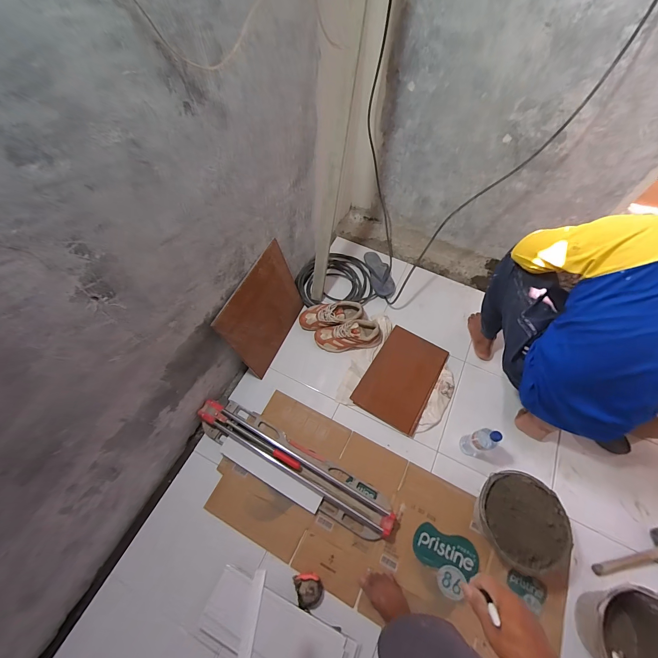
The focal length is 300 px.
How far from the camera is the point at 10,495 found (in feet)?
1.871

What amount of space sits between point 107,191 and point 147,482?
2.899ft

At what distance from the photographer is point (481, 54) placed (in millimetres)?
1023

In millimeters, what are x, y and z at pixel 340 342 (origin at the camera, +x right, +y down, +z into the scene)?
(50, 58, 1270)

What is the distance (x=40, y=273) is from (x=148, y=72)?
37.7cm

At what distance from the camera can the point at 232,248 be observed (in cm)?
90.2

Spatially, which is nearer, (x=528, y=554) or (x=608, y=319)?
(x=608, y=319)

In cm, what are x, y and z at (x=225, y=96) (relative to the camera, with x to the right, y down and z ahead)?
(-22.6, -50.6, 66.4)

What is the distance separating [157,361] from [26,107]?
54.7cm

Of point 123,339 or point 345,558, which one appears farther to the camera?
point 345,558

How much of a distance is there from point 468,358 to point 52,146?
136.6 cm

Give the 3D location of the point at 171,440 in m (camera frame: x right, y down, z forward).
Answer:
(-0.523, 0.370, 1.015)

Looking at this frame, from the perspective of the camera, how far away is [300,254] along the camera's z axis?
1.410 meters

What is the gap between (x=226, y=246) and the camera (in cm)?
86.9

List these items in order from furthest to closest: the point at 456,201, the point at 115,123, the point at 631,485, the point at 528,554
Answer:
the point at 456,201 → the point at 631,485 → the point at 528,554 → the point at 115,123

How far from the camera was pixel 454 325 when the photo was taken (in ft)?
4.551

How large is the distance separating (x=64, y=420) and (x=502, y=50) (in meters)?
1.587

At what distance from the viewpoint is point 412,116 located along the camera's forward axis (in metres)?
1.258

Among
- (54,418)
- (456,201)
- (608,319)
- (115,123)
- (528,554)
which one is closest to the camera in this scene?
(115,123)

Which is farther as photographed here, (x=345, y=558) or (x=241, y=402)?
(x=241, y=402)

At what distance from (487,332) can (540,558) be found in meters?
0.707

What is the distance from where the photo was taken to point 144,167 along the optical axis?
56.1cm

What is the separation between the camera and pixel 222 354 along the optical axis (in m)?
1.086
